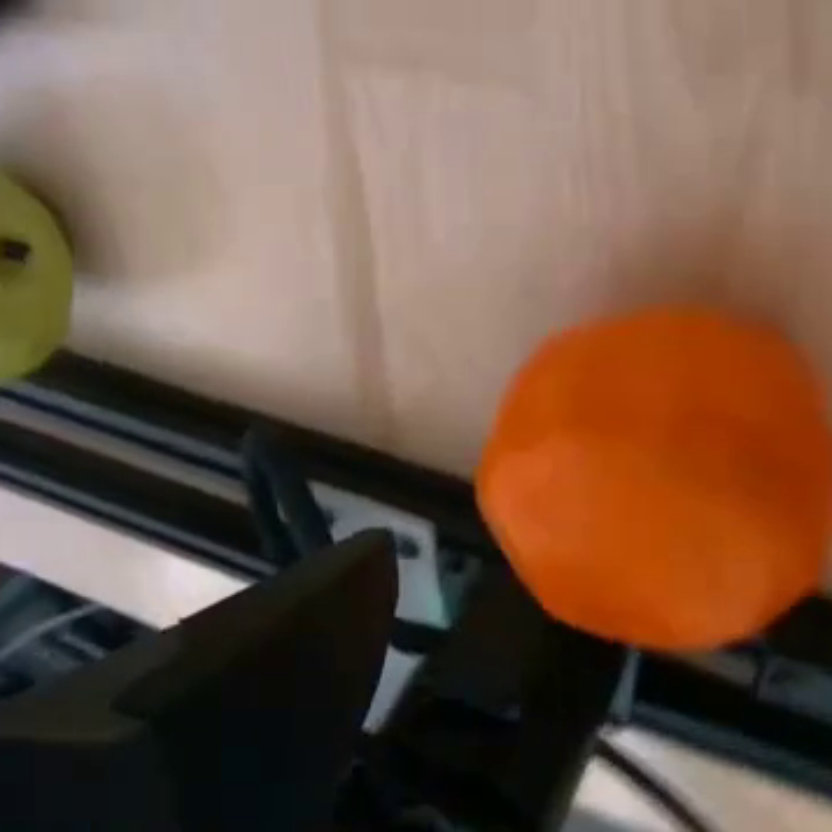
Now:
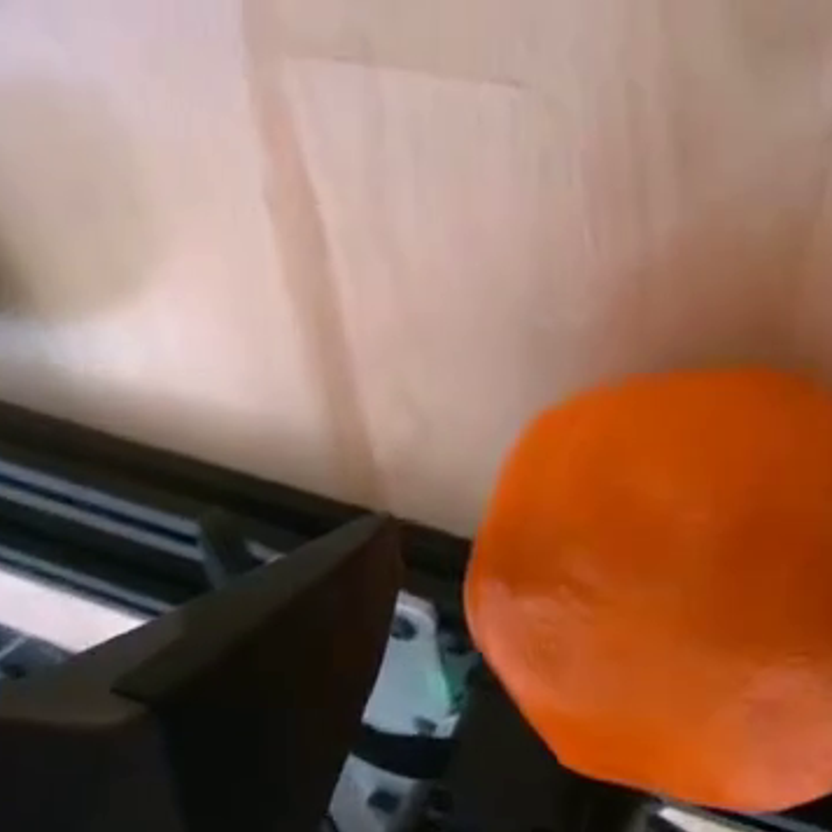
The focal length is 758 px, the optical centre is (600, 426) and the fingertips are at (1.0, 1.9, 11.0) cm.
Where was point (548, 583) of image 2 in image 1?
[548, 458]
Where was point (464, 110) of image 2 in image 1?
[484, 110]
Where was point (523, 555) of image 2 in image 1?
[527, 442]
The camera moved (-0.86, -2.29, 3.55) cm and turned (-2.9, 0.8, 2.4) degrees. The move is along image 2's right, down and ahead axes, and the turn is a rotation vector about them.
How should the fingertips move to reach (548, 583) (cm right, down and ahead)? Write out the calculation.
Match in image 1: (548, 458)
Lens distortion: small
Corrected for the turn = (548, 458) rotated by (2.9, -0.8, -2.4) degrees = (538, 422)
Parallax in y = 422 - 583 = -161 px
Pixels from centre = 422 - 426 = -4 px
Depth = (focal length * move down - pixels from centre * move ahead) / parallax = (758 * (-2.29) - (-4) * 3.55) / (-161) = (-1735.82 - (-14.2)) / (-161) = -1721.62 / (-161) = 10.7 cm
Right of the camera = (x - centre x) * depth / focal length = (548 - 600) * 10.7 / 758 = -0.7 cm
Down from the camera = (y - centre y) * depth / focal length = (583 - 426) * 10.7 / 758 = 2.2 cm
Offset = (right, down, depth) - fingertips = (-0.7, 2.2, 10.7) - (1.0, 1.9, 11.0) = (-1.7, 0.3, -0.3) cm
Is that point where the fingertips would close? yes
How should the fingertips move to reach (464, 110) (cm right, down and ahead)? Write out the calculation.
Match in image 1: (484, 110)
Lens distortion: small
Corrected for the turn = (484, 110) rotated by (2.9, -0.8, -2.4) degrees = (456, 69)
Parallax in y = 69 - 110 = -41 px
Pixels from centre = 69 - 426 = -357 px
Depth = (focal length * move down - pixels from centre * move ahead) / parallax = (758 * (-2.29) - (-357) * 3.55) / (-41) = (-1735.82 - (-1267.35)) / (-41) = -468.47 / (-41) = 11.4 cm
Right of the camera = (x - centre x) * depth / focal length = (464 - 600) * 11.4 / 758 = -2.0 cm
Down from the camera = (y - centre y) * depth / focal length = (110 - 426) * 11.4 / 758 = -4.8 cm
Offset = (right, down, depth) - fingertips = (-2.0, -4.8, 11.4) - (1.0, 1.9, 11.0) = (-3.0, -6.7, 0.4) cm
Is that point where the fingertips would close? no
